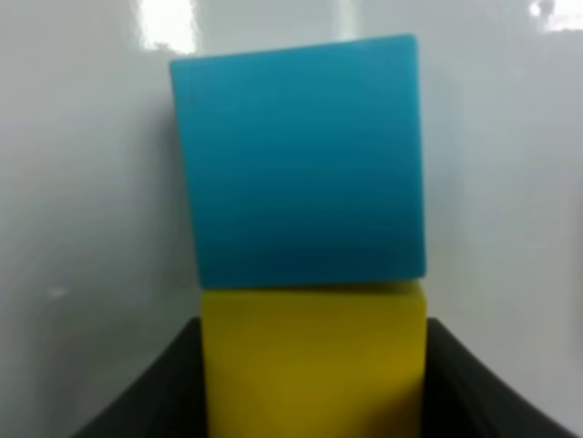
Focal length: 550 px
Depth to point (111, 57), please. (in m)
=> 0.131m
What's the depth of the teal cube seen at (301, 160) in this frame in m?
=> 0.092m
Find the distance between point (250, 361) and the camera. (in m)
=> 0.099m
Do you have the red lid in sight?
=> no
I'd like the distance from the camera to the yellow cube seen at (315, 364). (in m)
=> 0.098m
